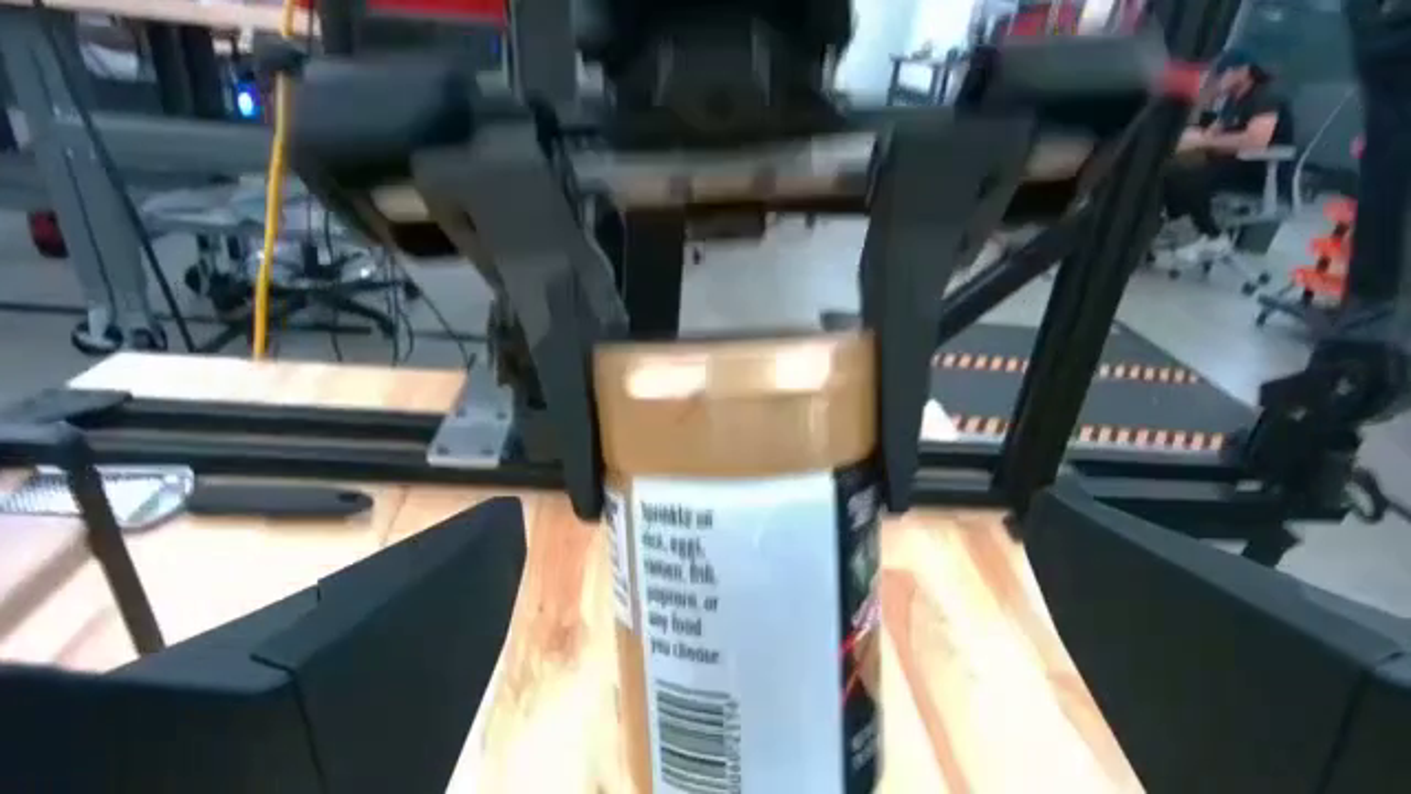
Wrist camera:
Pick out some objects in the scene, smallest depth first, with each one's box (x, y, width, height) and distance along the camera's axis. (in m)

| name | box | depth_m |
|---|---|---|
| metal grater | [0, 468, 194, 64] | 0.467 |
| black floor mat | [825, 313, 429, 137] | 2.750 |

